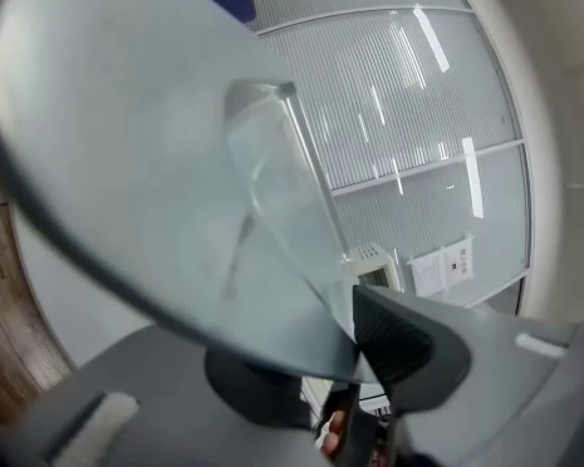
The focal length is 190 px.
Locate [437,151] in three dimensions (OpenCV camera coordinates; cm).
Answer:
(79.6, -43.4, 77.8)

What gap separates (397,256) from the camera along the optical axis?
1005 mm

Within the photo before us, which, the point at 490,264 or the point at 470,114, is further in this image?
the point at 490,264

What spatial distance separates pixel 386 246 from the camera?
1.001 m

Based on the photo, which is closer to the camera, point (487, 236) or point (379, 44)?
point (379, 44)

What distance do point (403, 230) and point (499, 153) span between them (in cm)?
84.7

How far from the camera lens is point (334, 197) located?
3.196 ft

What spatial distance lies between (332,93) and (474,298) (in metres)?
1.686

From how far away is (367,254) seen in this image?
56.4 cm

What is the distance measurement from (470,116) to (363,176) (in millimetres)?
797

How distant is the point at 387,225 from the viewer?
37.94 inches

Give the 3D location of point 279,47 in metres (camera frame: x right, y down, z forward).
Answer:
(-0.127, -1.031, 0.767)

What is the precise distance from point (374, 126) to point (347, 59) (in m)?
0.420

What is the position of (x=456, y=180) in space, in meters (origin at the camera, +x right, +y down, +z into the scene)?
(0.939, -0.275, 0.802)

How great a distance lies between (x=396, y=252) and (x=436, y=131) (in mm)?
749

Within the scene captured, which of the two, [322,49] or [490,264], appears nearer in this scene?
[322,49]

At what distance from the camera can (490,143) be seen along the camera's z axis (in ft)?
2.219

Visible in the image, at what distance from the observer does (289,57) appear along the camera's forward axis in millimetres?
778

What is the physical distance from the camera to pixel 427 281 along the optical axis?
1009 mm

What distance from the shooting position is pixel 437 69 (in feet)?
2.030

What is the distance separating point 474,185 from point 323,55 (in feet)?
3.895
